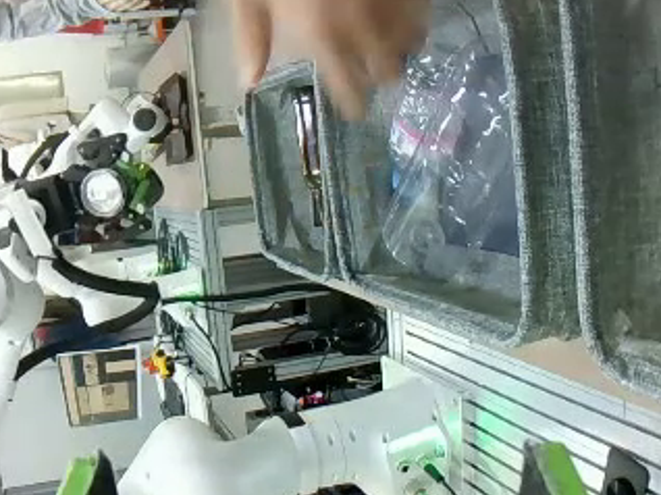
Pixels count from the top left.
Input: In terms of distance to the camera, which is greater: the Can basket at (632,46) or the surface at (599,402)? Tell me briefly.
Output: Probably the surface at (599,402).
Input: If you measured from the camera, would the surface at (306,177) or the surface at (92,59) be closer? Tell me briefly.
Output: The surface at (306,177) is closer to the camera.
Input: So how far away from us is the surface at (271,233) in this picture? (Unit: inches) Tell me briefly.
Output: The camera is 39 in from the surface at (271,233).
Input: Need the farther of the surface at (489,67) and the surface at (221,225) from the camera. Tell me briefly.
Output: It would be the surface at (221,225).
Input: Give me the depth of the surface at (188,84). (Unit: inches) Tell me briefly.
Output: About 87 in from the camera.
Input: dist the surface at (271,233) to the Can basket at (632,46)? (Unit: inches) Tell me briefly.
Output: Roughly 26 in in a straight line.
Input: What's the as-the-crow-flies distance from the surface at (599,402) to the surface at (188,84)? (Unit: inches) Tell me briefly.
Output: Somewhere around 70 in.
